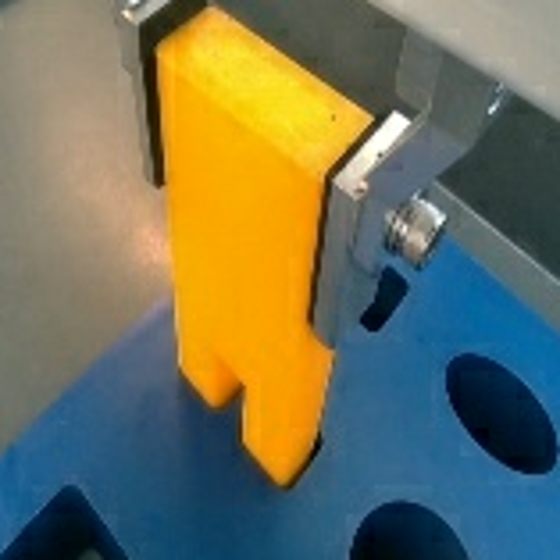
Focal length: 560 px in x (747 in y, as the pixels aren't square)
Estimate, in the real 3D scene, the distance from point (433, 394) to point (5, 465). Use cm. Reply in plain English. Just about 15.5 centimetres.
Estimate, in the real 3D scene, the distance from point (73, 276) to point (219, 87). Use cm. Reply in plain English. Just about 18.0 centimetres.
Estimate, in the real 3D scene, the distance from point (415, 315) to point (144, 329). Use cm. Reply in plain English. Just about 10.8 centimetres.
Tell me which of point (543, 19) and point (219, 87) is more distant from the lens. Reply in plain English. It's point (219, 87).
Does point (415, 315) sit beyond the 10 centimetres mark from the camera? yes
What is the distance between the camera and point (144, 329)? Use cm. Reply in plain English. I'd estimate 20.8 centimetres.
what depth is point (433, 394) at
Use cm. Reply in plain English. Its depth is about 21.4 centimetres.
